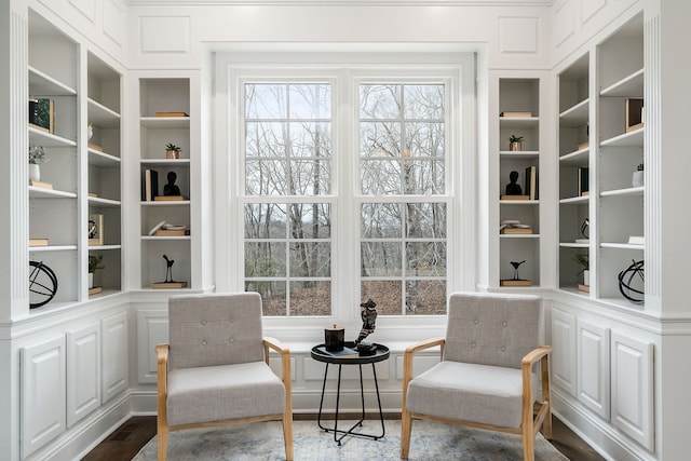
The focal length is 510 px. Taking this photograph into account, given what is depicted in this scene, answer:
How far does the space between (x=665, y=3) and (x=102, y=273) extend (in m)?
3.97

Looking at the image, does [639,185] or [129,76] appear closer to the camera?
[639,185]

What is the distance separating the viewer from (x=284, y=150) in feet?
13.6

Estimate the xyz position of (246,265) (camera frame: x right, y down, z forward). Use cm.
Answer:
(-80, 28, 415)

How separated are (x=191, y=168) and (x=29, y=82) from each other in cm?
116

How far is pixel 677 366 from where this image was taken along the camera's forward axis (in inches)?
99.8

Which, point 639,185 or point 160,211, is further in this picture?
point 160,211

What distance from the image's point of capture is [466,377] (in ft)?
9.87

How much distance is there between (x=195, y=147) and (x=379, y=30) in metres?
1.62

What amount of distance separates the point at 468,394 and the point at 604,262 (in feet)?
4.15

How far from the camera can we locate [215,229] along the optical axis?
4047 millimetres

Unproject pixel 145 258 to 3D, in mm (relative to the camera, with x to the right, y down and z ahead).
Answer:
(-1556, 218, 3977)

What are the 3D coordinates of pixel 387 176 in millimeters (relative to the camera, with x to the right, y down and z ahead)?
(338, -440, 4168)

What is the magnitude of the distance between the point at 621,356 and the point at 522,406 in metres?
0.67

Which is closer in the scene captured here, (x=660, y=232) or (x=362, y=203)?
(x=660, y=232)

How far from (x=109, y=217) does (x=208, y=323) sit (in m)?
1.27

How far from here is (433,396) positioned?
9.41 ft

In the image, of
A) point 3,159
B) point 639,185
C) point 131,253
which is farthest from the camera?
point 131,253

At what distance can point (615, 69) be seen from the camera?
3242 millimetres

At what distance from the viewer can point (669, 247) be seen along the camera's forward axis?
2525 mm

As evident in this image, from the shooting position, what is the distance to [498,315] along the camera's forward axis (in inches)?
133

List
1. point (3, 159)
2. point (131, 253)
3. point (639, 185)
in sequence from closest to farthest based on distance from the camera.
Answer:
1. point (3, 159)
2. point (639, 185)
3. point (131, 253)

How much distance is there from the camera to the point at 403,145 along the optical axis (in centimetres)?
416
